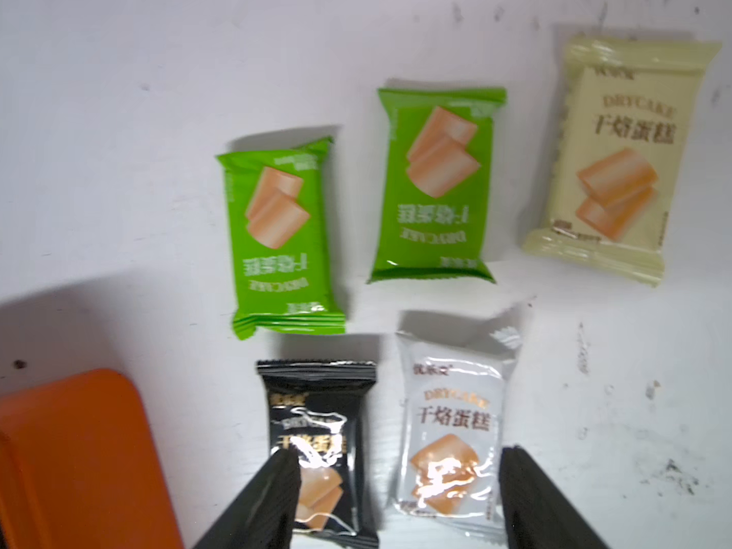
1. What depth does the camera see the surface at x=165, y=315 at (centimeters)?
roughly 18.3 centimeters
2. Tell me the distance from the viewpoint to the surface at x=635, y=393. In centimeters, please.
roughly 14.1 centimeters
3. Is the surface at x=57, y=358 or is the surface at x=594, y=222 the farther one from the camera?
the surface at x=57, y=358
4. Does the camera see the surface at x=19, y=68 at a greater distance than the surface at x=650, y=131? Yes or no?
yes
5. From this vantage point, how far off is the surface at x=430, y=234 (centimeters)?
roughly 14.1 centimeters
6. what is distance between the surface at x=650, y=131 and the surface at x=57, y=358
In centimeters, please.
roughly 29.4 centimeters
